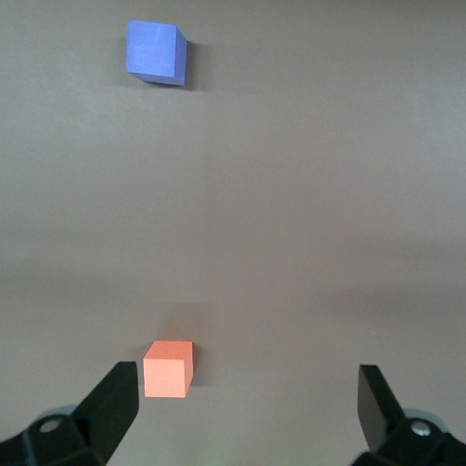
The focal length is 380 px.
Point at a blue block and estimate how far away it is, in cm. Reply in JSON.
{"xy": [155, 46], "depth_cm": 46.0}
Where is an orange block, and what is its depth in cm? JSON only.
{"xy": [169, 364], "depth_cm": 55.0}
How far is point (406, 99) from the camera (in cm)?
53.4
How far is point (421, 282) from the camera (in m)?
0.591
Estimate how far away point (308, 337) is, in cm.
60.7
